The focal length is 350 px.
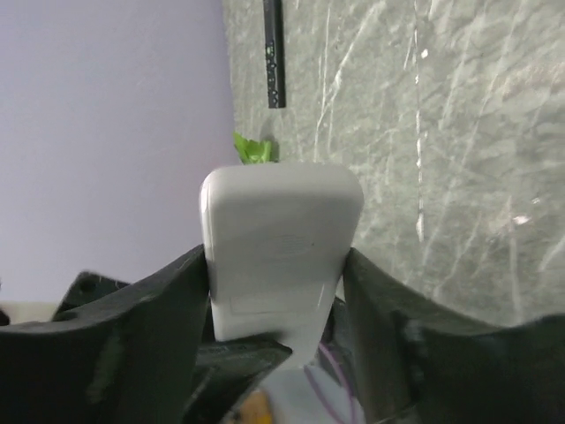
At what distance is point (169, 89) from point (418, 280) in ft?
2.02

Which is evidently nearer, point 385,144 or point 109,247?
point 385,144

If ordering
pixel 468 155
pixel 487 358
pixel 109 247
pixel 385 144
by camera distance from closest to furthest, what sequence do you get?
pixel 487 358, pixel 468 155, pixel 385 144, pixel 109 247

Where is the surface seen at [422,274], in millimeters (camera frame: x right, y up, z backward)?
(118, -56, -305)

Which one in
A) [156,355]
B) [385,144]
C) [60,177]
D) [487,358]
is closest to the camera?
[487,358]

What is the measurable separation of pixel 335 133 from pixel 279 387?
1.837 feet

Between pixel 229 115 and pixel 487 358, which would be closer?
pixel 487 358

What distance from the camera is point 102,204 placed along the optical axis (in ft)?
2.22

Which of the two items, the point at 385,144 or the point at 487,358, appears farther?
the point at 385,144

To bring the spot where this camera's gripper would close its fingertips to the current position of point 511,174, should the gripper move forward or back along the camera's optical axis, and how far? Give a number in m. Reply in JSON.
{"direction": "forward", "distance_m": 0.072}

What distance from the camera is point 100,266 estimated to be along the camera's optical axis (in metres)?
0.69

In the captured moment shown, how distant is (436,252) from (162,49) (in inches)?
25.94

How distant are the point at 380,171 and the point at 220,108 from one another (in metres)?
0.51

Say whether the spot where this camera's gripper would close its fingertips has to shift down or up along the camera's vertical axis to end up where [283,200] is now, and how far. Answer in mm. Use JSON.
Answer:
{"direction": "up", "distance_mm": 22}

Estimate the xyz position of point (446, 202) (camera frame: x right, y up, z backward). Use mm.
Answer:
(123, 6, -271)

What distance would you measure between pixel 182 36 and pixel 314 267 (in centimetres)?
72.6

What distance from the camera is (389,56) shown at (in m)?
0.30

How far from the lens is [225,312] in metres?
0.15

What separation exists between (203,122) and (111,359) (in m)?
0.72

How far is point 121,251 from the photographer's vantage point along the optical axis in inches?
27.54

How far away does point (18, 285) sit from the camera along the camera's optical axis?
0.64 metres

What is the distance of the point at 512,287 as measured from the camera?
0.23 m

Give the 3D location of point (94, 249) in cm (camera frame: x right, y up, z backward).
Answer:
(-38.3, -7.8, -68.0)

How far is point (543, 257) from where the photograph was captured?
211 mm

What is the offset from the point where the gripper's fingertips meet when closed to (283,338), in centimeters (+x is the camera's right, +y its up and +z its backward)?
(0.3, -4.2, -1.5)

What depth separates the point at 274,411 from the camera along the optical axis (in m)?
0.77

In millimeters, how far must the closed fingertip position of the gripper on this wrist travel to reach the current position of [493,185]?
170
